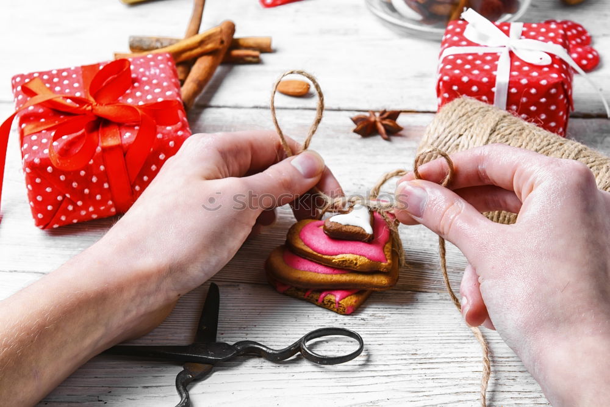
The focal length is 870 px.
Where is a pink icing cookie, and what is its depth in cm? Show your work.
Location: (324, 274)
Edges: (265, 265), (395, 282)
Span in pixels = √((395 − 265)² + (282 − 265)²) = 131 px
True span ≈ 6.8 cm
Distance = focal length × true span ÷ span in pixels = 870 × 6.8 ÷ 131 = 45.2 cm
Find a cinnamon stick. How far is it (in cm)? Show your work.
Location: (168, 40)
Edges: (129, 43), (271, 44)
Span in pixels = √((271 − 129)² + (44 − 43)²) = 142 px
True span ≈ 10.1 cm
Distance = focal length × true span ÷ span in pixels = 870 × 10.1 ÷ 142 = 61.9 cm
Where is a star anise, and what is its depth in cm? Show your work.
Location: (377, 124)
Edges: (354, 124), (398, 123)
Span in pixels = √((398 − 354)² + (124 − 123)²) = 44 px
True span ≈ 2.8 cm
Distance = focal length × true span ÷ span in pixels = 870 × 2.8 ÷ 44 = 55.4 cm
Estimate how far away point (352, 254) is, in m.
0.444
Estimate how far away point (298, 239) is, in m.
0.458
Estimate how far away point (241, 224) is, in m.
0.436
